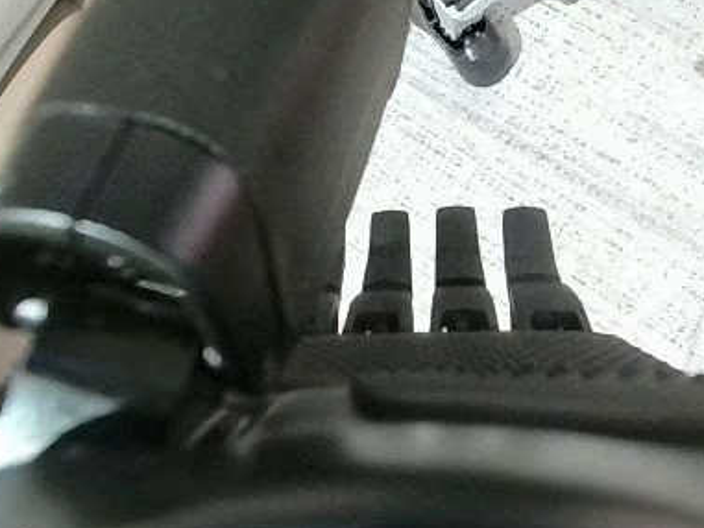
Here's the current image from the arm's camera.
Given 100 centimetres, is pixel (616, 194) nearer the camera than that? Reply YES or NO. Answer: YES.
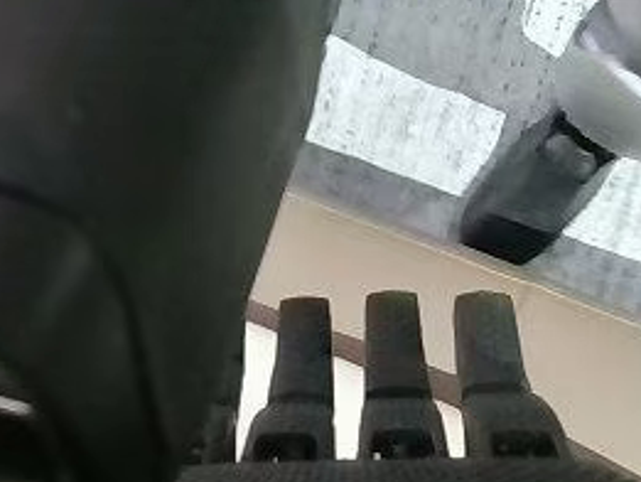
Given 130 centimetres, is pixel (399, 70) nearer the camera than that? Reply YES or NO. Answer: YES.
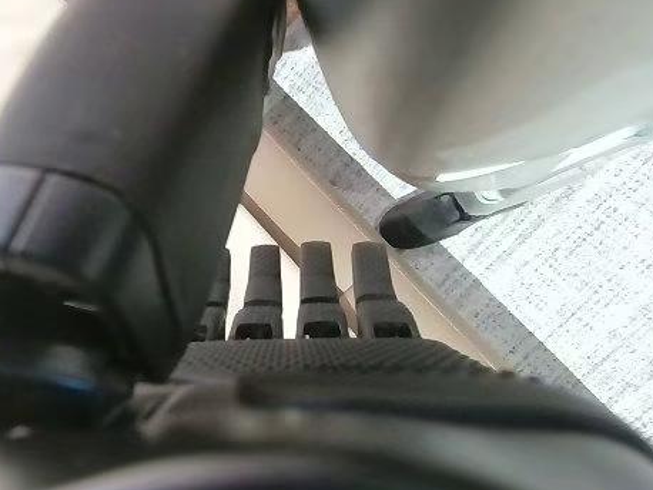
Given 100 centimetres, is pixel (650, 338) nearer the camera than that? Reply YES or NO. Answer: YES.
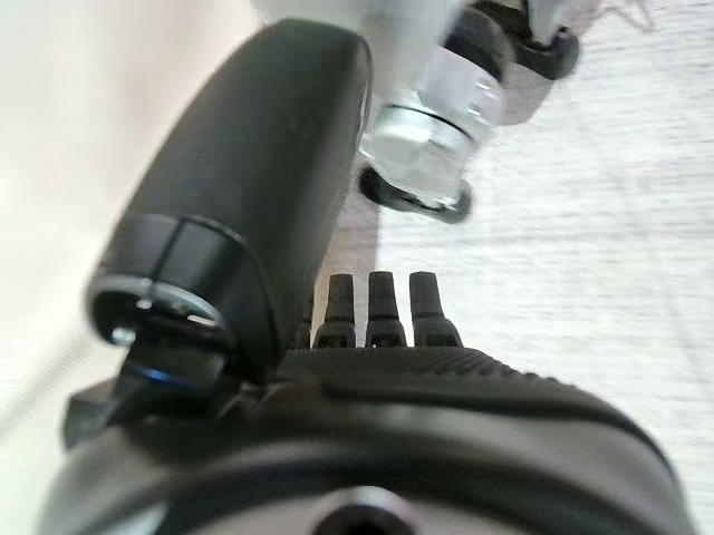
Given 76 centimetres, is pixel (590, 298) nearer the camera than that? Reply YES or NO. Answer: YES.
